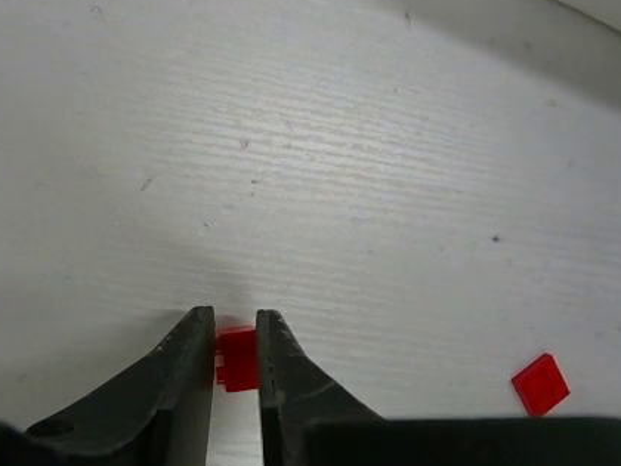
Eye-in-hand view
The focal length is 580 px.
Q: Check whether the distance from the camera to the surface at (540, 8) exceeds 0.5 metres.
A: No
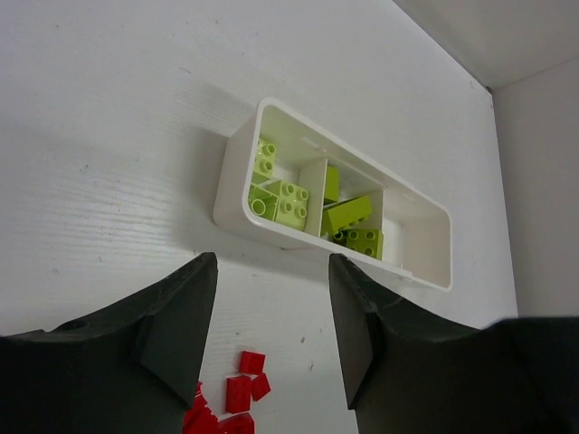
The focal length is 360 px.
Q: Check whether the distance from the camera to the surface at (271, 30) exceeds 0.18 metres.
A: Yes
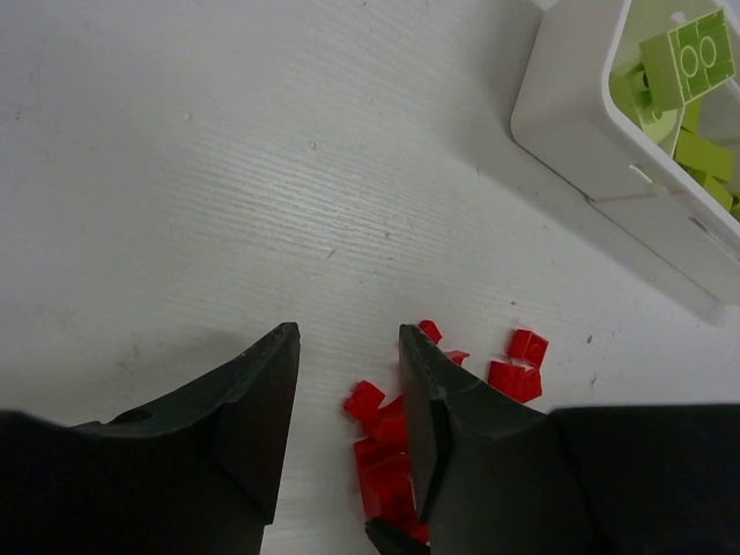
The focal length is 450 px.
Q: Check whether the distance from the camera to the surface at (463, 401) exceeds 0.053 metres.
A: Yes
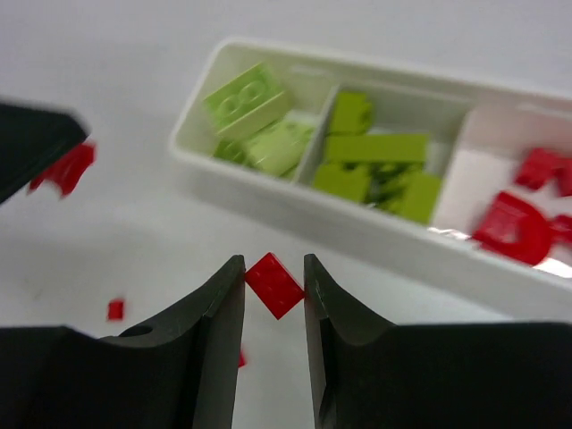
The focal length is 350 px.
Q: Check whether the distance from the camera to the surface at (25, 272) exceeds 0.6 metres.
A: No
